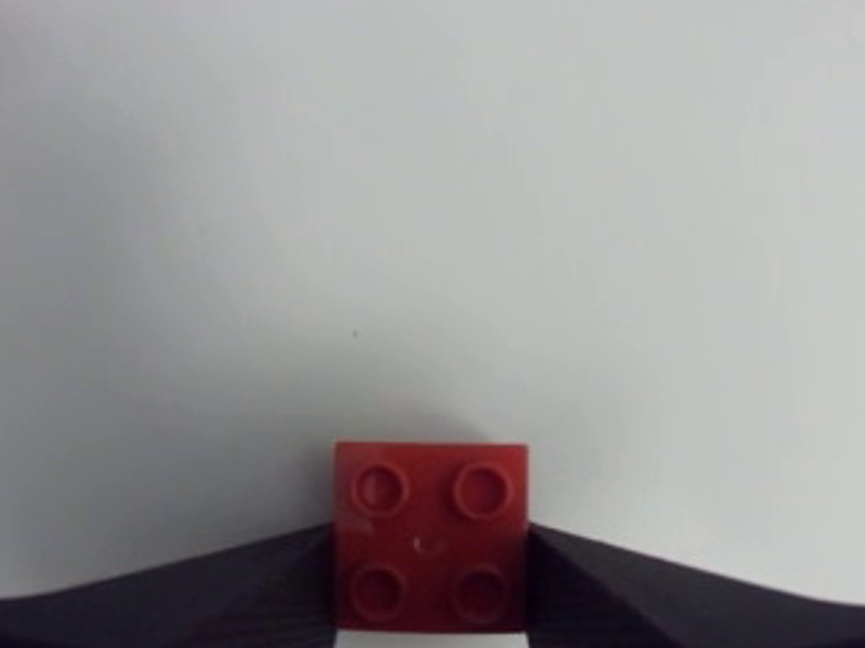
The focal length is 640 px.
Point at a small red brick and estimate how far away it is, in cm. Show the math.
Position in the image: (429, 504)
Edges: (429, 443), (429, 632)
Apparent span = 632 - 443 = 189 px
Actual span: about 3.2 cm
Depth = focal length * actual span / apparent span = 640 * 3.2 / 189 = 10.8 cm
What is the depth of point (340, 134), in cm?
13.4
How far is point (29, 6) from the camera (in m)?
0.134
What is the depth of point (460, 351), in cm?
12.7
